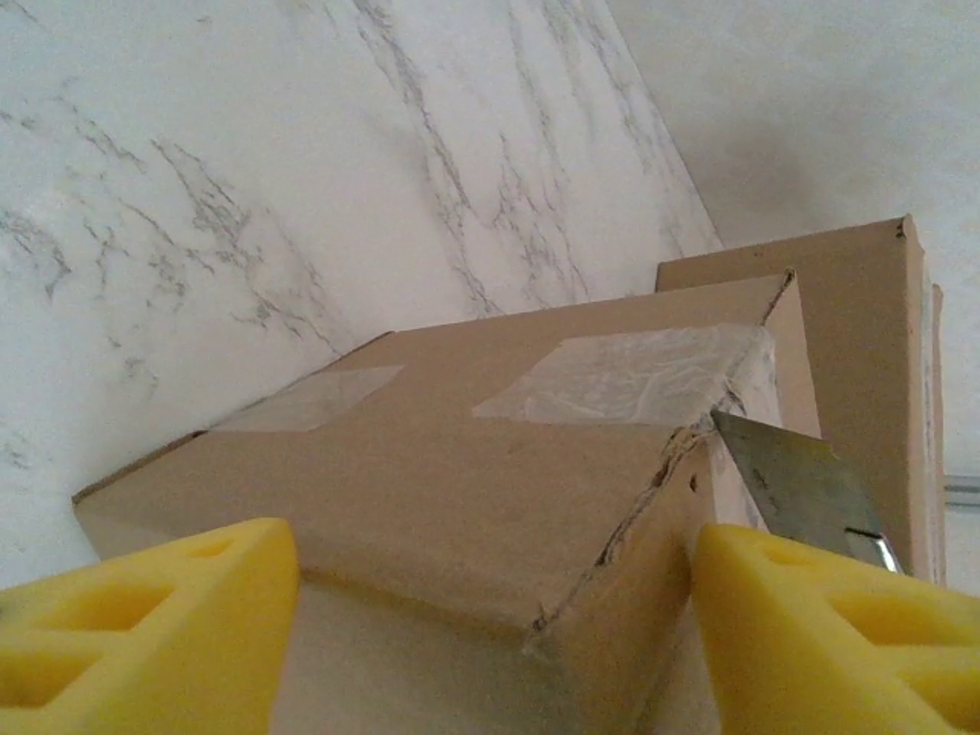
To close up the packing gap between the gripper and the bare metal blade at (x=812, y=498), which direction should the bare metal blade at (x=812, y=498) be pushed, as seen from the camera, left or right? left
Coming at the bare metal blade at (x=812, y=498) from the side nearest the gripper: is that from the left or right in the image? left
